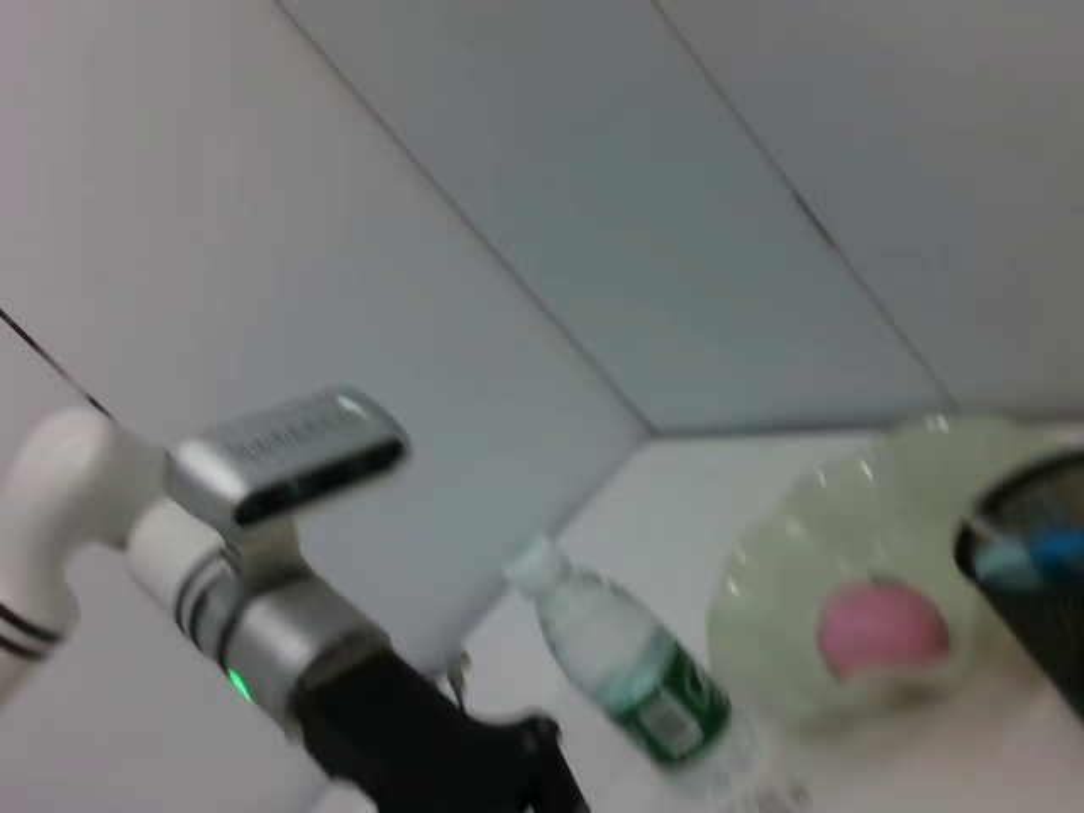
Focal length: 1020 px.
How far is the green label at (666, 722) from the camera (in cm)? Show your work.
Actual span ≈ 5.2 cm
Edge pixels: (643, 747), (709, 679)
Span in the image = √((709 - 643)² + (747 - 679)²) = 95 px
Depth = focal length · actual span / span in the image = 1020 · 5.2 / 95 = 55.8 cm
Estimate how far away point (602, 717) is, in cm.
71.6
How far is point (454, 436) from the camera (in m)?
1.010
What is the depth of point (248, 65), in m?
0.930
